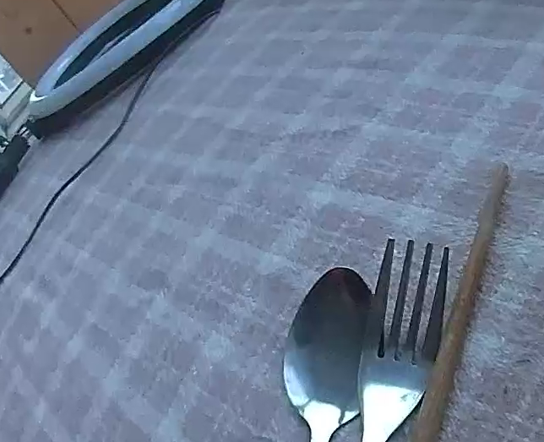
### In this picture, how far from the camera is the spot at (462,231)?
a) 303 millimeters
b) 176 millimeters
b

### In this picture, how far from the camera is the spot at (517,143)?
a) 283 millimeters
b) 422 millimeters
c) 190 millimeters
c

### In this picture, how far from the camera is the spot at (484,437)?
a) 127 millimeters
b) 60 millimeters
a

### In this picture, how far from the camera is the spot at (300,252)?
a) 212 millimeters
b) 124 millimeters
c) 42 millimeters
d) 72 millimeters
a

### In this picture, how far from the camera is the spot at (302,19)?
a) 353 millimeters
b) 249 millimeters
c) 502 millimeters
a

